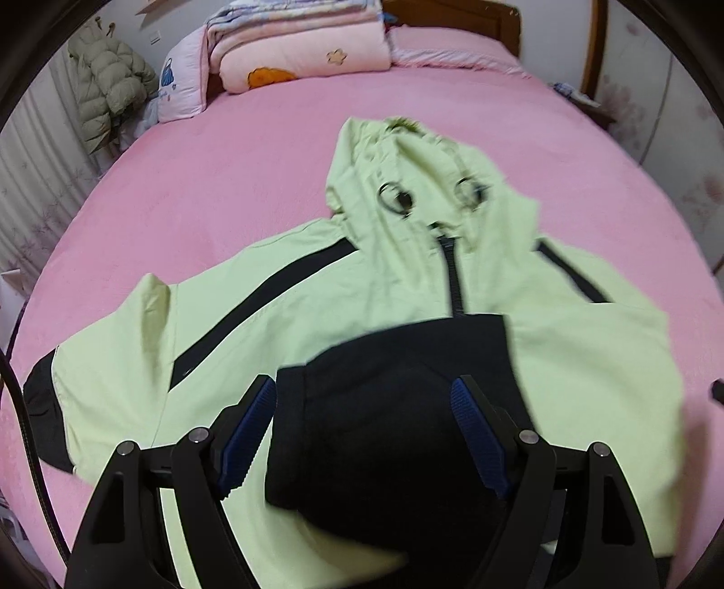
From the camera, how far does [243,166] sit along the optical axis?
1.206 ft

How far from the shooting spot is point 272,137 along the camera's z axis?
0.419 meters

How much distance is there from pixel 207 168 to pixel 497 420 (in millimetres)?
516

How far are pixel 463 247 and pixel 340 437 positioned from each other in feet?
0.563

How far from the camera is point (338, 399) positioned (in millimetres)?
172

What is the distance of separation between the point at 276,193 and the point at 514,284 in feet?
0.919

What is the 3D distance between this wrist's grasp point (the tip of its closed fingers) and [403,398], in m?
0.053

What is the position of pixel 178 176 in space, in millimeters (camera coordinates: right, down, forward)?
(-340, -242, 397)

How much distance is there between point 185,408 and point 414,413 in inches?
6.39

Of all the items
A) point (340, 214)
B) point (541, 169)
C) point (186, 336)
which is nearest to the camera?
point (186, 336)

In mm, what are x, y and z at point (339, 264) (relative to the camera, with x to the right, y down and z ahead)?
(-18, -33, 221)

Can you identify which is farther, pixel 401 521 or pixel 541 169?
pixel 541 169

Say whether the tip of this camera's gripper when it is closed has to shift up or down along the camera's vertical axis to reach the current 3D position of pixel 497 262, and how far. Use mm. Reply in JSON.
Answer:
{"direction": "up", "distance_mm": 71}

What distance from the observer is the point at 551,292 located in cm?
19.1

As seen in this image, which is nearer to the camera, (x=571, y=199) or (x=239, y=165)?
(x=571, y=199)

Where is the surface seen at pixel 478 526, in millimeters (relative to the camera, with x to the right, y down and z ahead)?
(69, 129, 116)

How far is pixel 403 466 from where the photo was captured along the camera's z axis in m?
0.145

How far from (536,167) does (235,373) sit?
45.5 centimetres

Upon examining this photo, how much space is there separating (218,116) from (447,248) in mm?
761

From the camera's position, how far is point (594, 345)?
6.58 inches

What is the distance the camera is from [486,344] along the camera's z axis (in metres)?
0.182

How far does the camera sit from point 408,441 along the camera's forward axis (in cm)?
15.4

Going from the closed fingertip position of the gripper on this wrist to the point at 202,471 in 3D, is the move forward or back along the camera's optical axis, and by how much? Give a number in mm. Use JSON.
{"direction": "back", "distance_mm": 77}

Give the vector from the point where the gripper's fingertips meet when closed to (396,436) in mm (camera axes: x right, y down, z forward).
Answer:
(22, 44, 26)

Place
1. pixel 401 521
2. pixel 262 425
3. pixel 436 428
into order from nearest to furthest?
pixel 262 425
pixel 401 521
pixel 436 428

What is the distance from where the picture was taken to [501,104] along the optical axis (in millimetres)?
482

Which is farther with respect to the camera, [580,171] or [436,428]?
[580,171]
